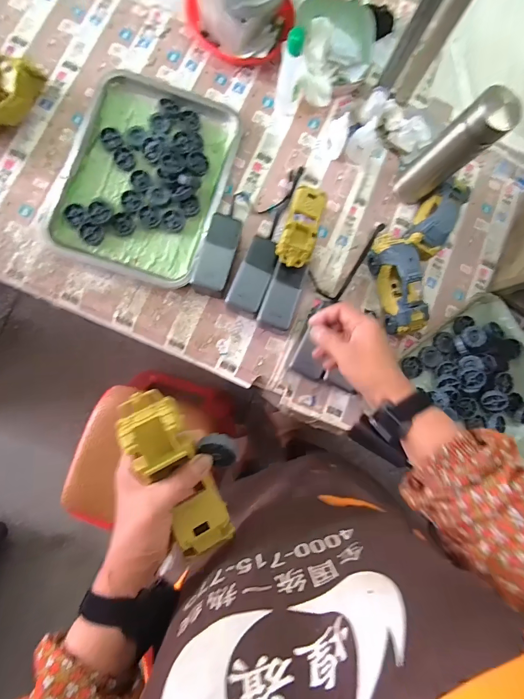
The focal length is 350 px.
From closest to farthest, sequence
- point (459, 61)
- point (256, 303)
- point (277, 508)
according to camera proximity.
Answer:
point (277, 508), point (256, 303), point (459, 61)

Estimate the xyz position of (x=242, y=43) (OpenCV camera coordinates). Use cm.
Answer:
(-3.5, -54.3, 61.7)

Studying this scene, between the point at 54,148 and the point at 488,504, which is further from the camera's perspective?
the point at 54,148

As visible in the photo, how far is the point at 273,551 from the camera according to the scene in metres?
0.337

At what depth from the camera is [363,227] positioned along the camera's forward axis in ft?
2.115

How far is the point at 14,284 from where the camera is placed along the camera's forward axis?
1.933ft

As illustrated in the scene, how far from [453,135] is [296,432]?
38.43 inches

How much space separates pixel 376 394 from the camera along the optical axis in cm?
37.3

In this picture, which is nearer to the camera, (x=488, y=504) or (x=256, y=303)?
(x=488, y=504)

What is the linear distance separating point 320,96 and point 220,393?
1002 millimetres

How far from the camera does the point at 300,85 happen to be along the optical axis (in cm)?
61.1

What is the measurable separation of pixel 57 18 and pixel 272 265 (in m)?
0.622

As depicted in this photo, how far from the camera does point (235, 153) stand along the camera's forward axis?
0.620 metres

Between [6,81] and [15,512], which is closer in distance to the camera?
[6,81]

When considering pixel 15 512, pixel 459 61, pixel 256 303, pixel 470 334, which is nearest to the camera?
pixel 256 303

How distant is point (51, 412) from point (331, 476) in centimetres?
121.9

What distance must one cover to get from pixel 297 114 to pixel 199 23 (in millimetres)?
235

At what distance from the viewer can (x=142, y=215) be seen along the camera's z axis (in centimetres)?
59.9

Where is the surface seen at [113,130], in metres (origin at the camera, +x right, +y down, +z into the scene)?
(-0.262, -0.387, 0.615)

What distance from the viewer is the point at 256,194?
0.628 m

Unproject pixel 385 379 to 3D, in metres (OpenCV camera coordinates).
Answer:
(0.132, 0.032, 0.371)

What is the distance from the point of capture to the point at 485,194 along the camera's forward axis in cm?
69.6

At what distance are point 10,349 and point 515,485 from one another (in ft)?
4.955
